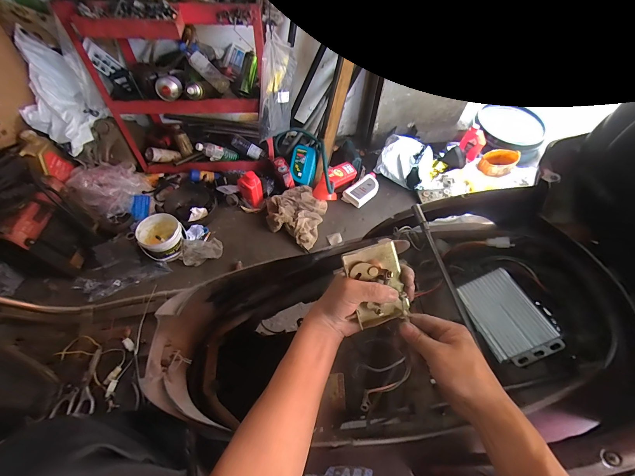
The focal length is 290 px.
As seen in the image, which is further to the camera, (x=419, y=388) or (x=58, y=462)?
(x=419, y=388)

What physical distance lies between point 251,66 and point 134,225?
0.831 metres

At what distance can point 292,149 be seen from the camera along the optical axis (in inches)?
58.15

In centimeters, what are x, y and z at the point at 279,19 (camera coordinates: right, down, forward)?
(-14.1, -80.3, 105.2)

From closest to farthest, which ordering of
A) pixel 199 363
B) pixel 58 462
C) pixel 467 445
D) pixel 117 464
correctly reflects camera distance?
pixel 58 462, pixel 117 464, pixel 467 445, pixel 199 363

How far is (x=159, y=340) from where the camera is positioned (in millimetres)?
452

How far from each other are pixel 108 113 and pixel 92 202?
0.378m

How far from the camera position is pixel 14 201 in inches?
35.09

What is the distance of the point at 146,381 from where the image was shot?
1.281 ft

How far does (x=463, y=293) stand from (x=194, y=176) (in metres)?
1.280

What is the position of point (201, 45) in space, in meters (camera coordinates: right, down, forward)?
(-0.500, -0.832, 1.235)

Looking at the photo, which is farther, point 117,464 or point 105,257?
point 105,257

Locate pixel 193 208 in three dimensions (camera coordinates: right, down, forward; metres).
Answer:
(-0.568, -0.135, 1.315)

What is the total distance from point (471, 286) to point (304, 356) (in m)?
0.286

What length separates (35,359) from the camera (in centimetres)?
69.0

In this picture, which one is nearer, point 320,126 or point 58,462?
point 58,462

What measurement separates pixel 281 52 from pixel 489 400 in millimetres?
1225

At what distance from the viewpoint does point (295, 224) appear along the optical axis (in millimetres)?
1318

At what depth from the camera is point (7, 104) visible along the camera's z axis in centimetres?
96.2

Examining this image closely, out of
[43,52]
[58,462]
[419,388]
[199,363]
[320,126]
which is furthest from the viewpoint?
[320,126]

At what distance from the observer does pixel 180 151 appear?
1396 millimetres

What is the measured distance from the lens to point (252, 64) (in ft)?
3.910

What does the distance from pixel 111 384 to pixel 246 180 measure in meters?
0.873
